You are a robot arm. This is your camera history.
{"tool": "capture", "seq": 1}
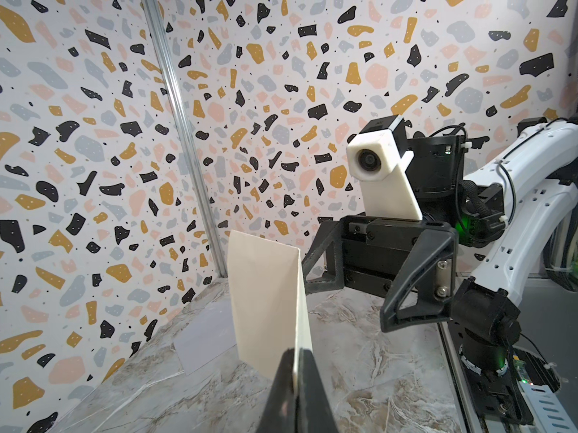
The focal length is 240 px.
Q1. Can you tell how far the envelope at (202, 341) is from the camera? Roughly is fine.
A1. 61 centimeters

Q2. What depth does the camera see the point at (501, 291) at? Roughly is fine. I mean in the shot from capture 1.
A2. 35 centimeters

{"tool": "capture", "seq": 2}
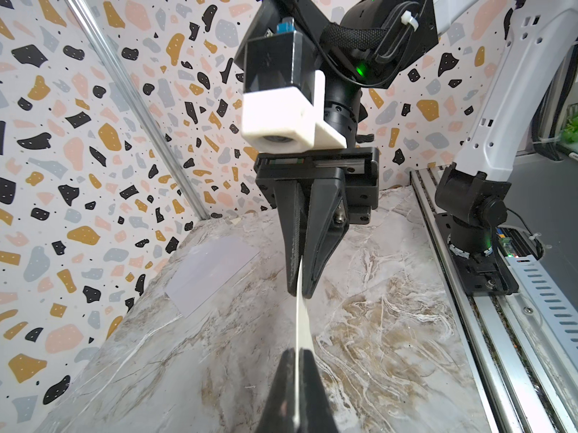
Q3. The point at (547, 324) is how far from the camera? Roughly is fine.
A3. 30 centimeters

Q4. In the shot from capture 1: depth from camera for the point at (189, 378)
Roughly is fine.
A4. 51 centimeters

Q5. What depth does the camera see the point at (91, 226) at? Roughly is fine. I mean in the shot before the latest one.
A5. 58 centimeters

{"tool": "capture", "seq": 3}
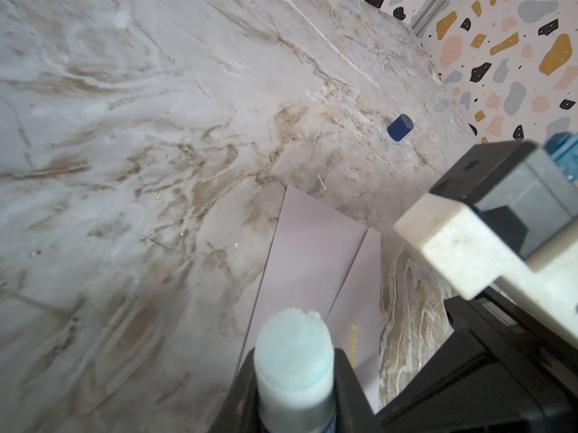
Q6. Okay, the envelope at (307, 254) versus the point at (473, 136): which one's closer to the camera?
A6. The envelope at (307, 254)

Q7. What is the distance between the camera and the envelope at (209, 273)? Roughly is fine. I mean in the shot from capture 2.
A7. 62 centimeters

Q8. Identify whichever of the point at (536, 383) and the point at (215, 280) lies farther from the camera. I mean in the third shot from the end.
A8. The point at (215, 280)

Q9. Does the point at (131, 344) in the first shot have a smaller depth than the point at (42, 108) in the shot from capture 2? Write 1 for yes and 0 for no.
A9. 0

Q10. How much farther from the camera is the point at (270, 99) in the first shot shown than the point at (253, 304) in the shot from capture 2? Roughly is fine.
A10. 26 centimeters

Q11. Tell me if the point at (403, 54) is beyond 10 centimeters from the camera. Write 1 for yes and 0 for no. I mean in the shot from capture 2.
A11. 1

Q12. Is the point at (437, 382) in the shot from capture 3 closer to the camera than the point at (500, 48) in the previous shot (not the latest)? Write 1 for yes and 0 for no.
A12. 1

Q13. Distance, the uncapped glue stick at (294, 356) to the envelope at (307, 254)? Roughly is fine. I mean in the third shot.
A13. 14 centimeters

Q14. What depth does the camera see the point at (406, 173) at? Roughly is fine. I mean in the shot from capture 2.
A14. 70 centimeters

